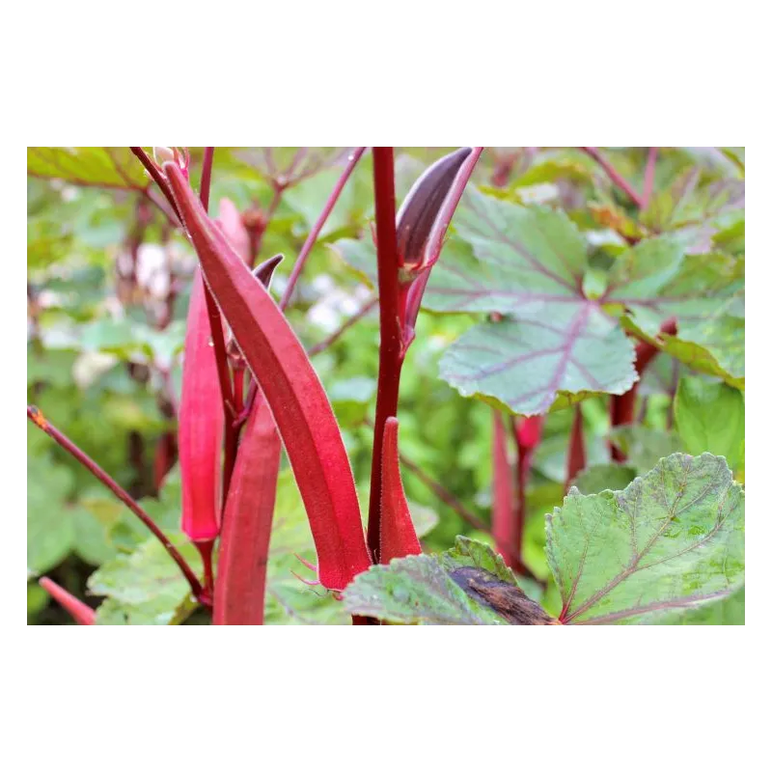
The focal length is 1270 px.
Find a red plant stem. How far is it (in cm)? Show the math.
Pixel: (388, 330)
Edge pixels: (376, 562), (388, 148)
Size in pixels = √((388 − 376)² + (562 − 148)²) = 414 px
True size ≈ 15.5 cm
Distance from the camera = focal length × true size ÷ size in pixels = 1270 × 15.5 ÷ 414 = 47.5 cm
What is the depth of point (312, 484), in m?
0.481
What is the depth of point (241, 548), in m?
0.539
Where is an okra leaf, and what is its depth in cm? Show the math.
Pixel: (444, 591)
Edge pixels: (347, 587), (554, 621)
Size in pixels = √((554 − 347)² + (621 − 587)²) = 210 px
True size ≈ 7.5 cm
Distance from the camera = focal length × true size ÷ size in pixels = 1270 × 7.5 ÷ 210 = 45.4 cm
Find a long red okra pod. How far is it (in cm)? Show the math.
Pixel: (285, 394)
Edge pixels: (172, 162), (363, 570)
Size in pixels = √((363 − 172)² + (570 − 162)²) = 450 px
True size ≈ 17.1 cm
Distance from the camera = focal length × true size ÷ size in pixels = 1270 × 17.1 ÷ 450 = 48.3 cm
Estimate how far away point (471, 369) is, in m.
0.589
